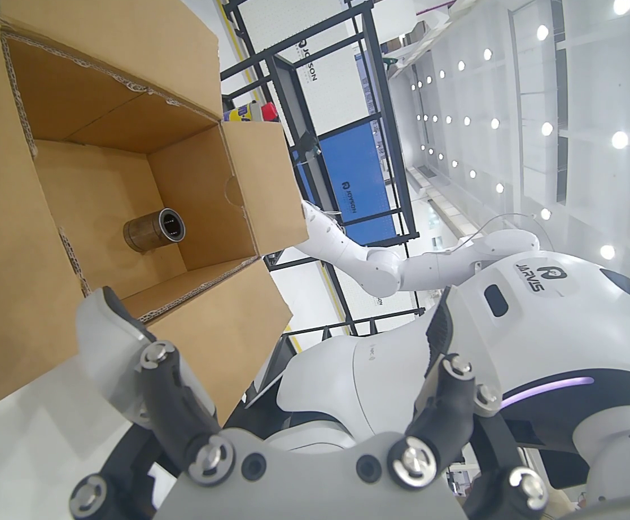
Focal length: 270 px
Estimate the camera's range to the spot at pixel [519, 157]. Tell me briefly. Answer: Maybe 451.6 centimetres.
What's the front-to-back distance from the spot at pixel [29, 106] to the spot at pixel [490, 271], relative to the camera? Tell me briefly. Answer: Close to 20.9 centimetres.
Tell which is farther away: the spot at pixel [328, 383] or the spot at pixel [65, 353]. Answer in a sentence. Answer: That would be the spot at pixel [328, 383].
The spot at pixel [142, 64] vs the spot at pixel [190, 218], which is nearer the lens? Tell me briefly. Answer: The spot at pixel [142, 64], I think.
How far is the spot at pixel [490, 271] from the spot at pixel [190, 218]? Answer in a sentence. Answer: They're about 52.4 centimetres apart.
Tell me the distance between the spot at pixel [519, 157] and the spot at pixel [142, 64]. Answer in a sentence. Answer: My estimate is 577.8 centimetres.
